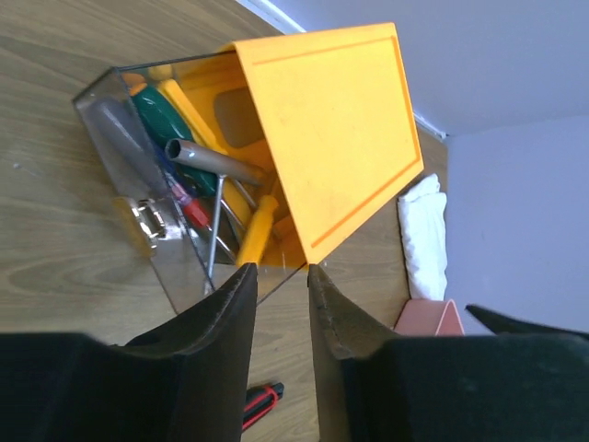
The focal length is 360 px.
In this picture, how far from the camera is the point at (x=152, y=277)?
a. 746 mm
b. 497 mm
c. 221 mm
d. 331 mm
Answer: d
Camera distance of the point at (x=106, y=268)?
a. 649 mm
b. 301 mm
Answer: b
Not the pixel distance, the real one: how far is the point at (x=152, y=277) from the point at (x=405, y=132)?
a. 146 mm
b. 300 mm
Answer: b
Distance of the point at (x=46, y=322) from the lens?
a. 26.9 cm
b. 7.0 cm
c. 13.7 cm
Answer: a
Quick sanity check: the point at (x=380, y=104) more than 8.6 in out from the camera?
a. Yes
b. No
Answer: a
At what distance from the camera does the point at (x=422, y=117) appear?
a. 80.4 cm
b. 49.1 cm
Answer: a
